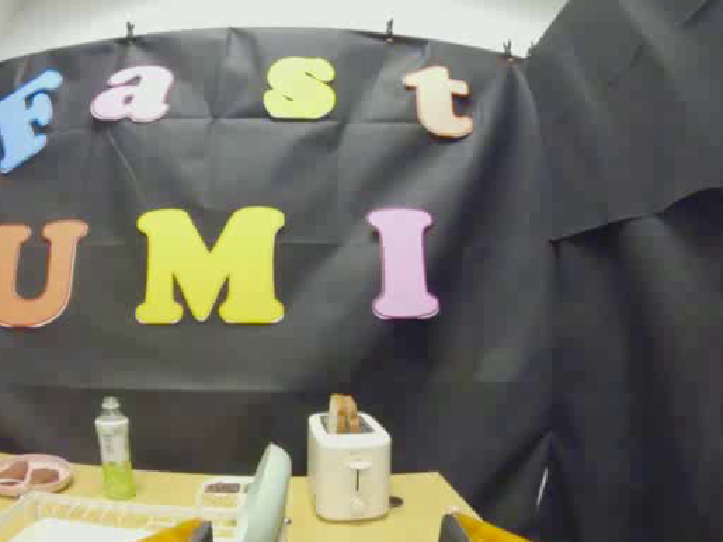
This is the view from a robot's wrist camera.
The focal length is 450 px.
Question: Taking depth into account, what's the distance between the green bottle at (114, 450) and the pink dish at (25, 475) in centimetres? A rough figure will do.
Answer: Around 24 cm.

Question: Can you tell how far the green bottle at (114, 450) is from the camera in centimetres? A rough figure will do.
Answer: Around 64 cm.

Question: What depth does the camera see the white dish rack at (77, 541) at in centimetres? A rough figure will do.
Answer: Around 41 cm.

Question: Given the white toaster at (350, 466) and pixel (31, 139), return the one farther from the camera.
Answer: Pixel (31, 139).

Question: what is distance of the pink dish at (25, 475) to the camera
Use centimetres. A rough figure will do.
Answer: Around 61 cm.

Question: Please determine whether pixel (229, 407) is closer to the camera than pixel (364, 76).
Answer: Yes.

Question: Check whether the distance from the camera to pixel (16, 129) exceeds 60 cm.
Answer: Yes.

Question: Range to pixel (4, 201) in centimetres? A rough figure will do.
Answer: Around 90 cm.

